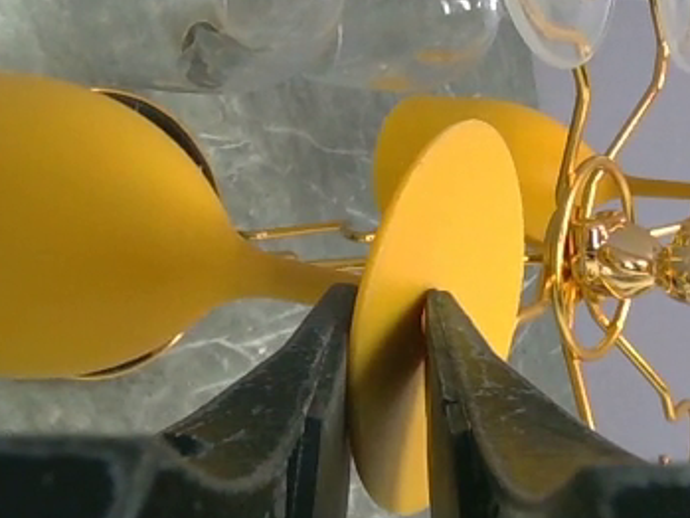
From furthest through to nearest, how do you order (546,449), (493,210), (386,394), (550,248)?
1. (550,248)
2. (493,210)
3. (386,394)
4. (546,449)

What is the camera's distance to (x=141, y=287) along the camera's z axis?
18.1cm

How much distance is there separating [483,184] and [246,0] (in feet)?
0.40

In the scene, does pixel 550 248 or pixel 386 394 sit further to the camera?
pixel 550 248

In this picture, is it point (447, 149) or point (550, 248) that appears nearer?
point (447, 149)

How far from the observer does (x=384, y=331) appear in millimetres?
125

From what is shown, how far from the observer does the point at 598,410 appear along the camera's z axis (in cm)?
96.3

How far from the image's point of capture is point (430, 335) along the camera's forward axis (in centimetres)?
12.1

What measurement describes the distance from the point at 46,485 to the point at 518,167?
34.7 centimetres

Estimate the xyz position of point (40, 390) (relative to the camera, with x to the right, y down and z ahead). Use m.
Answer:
(-0.159, 0.069, 0.421)

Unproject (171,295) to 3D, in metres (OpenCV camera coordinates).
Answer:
(-0.040, 0.008, 0.184)

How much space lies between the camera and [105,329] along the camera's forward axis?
0.19 metres

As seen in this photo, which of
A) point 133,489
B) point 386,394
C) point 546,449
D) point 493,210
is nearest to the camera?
point 133,489

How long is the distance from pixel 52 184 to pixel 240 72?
0.329 ft

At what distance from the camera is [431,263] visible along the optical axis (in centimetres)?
13.8

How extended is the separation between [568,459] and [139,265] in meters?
0.13

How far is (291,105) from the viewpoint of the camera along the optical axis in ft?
1.79

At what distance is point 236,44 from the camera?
9.73 inches

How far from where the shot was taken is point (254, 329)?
1.754 ft

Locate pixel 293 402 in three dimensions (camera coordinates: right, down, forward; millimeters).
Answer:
(-6, 16, 87)

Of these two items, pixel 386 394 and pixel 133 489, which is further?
pixel 386 394

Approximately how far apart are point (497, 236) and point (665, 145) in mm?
677
